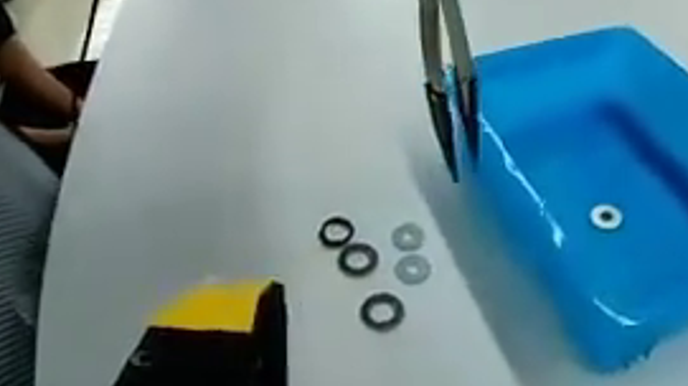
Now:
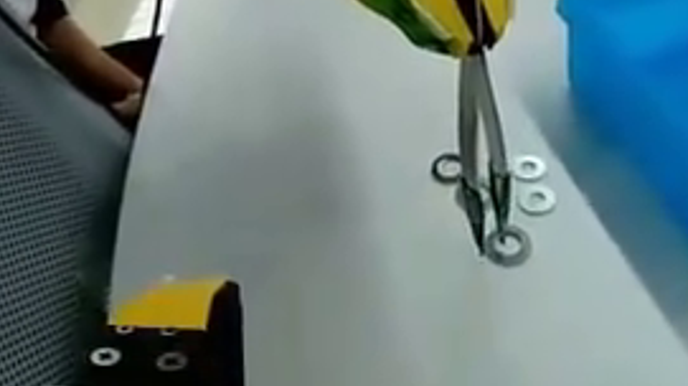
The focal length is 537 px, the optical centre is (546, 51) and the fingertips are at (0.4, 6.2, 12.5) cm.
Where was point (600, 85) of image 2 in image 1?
[486, 153]
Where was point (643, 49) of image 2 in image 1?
[533, 118]
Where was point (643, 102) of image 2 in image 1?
[523, 175]
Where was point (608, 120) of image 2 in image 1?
[490, 190]
